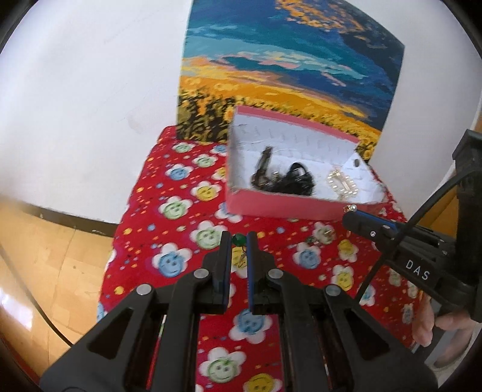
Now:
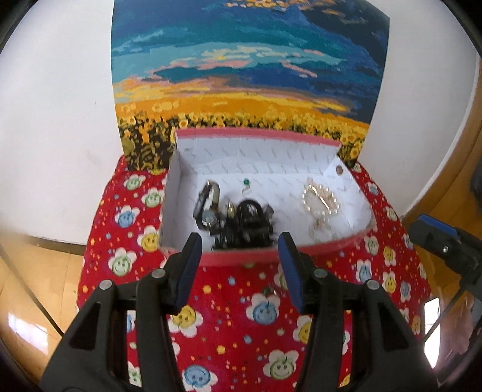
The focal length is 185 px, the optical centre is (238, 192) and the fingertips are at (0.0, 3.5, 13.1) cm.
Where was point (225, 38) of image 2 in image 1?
[283, 44]
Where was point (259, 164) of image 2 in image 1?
[294, 150]
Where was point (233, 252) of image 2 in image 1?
[291, 196]
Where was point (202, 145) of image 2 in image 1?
[254, 123]
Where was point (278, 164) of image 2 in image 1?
[308, 153]
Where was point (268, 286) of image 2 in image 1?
[310, 237]
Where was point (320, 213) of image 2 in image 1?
[343, 192]
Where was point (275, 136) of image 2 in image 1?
[312, 126]
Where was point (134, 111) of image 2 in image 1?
[197, 85]
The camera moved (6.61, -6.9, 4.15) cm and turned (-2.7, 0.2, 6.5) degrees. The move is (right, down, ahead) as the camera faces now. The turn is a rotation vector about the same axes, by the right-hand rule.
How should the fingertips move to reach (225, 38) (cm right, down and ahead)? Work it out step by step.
Same point in image 1: (283, 44)
Lens distortion: too large to triangulate
Depth by eye ≈ 18.8 cm
Right of the camera ≈ -1.8 cm
Down from the camera ≈ -21.1 cm
From the fingertips = (right, down, depth) - fingertips = (-1.8, -21.1, 18.8) - (0.0, 3.5, 13.1) = (-1.8, -24.6, 5.7) cm
Would closing now pinch that exact spot? no
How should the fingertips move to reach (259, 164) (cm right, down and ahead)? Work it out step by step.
Same point in image 1: (294, 150)
Lens distortion: too large to triangulate
Depth by eye ≈ 31.0 cm
Right of the camera ≈ 3.7 cm
Down from the camera ≈ -4.8 cm
From the fingertips = (right, down, depth) - fingertips = (3.7, -4.8, 31.0) - (0.0, 3.5, 13.1) = (3.7, -8.3, 17.9) cm
Would closing now pinch that exact spot? no
